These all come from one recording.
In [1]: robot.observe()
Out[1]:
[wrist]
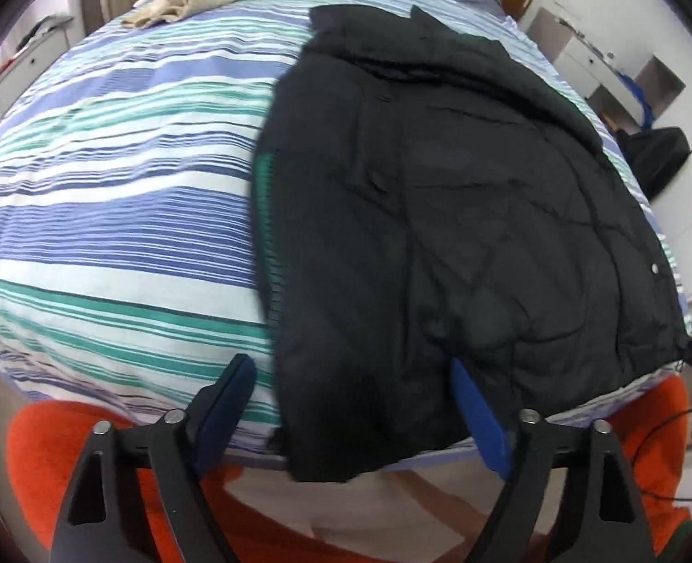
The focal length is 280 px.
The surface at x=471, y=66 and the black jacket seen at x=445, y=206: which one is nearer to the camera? the black jacket seen at x=445, y=206
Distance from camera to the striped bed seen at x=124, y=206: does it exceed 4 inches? yep
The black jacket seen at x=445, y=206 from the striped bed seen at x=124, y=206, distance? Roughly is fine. 7 inches
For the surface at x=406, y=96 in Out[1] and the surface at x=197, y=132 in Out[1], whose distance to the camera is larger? the surface at x=406, y=96 in Out[1]
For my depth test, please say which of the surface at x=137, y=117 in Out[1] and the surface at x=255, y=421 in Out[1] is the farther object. the surface at x=137, y=117 in Out[1]
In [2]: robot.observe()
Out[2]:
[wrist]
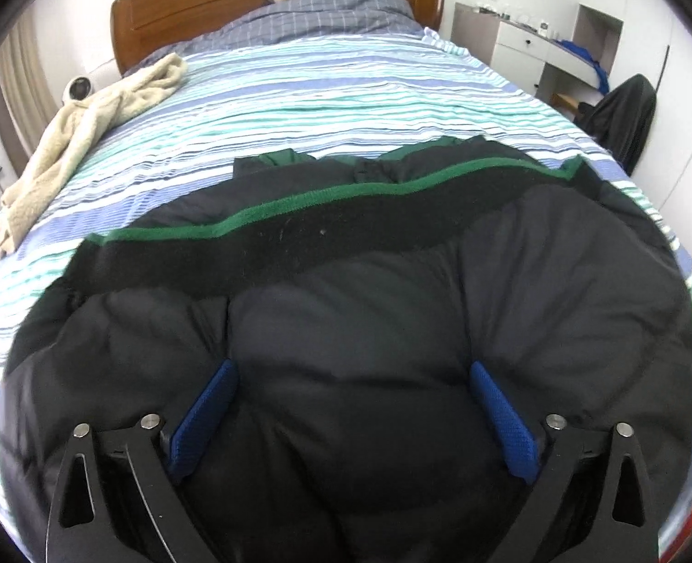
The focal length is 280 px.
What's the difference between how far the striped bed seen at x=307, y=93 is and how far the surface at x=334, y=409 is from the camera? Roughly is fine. 11 inches
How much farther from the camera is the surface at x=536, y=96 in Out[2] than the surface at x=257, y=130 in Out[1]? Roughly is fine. 41 inches
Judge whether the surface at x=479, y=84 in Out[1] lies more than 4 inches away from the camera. yep
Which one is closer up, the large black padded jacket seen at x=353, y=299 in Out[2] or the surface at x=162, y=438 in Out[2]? the surface at x=162, y=438 in Out[2]
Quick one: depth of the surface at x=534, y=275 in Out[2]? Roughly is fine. 4 inches
